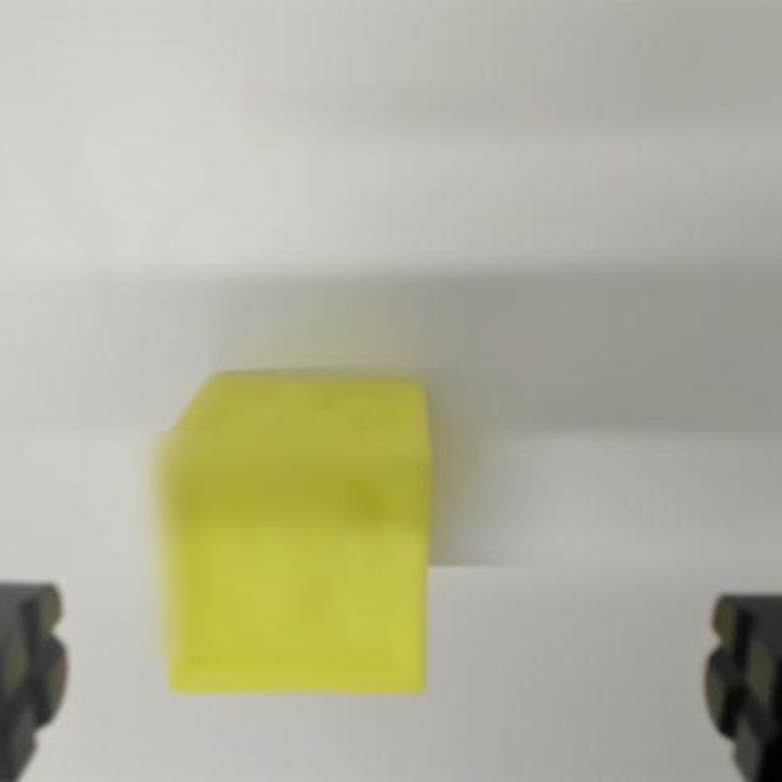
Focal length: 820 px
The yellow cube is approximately 0.05 m in width.
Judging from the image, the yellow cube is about 0.08 m long.
